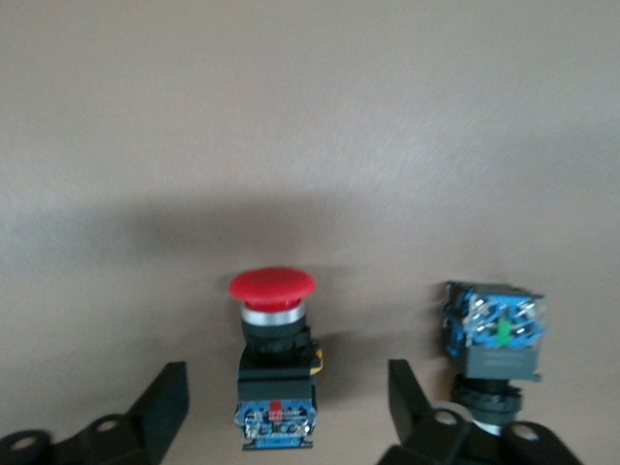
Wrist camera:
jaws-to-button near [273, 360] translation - left: 0.6cm / up: 0.4cm / forward: 0.2cm
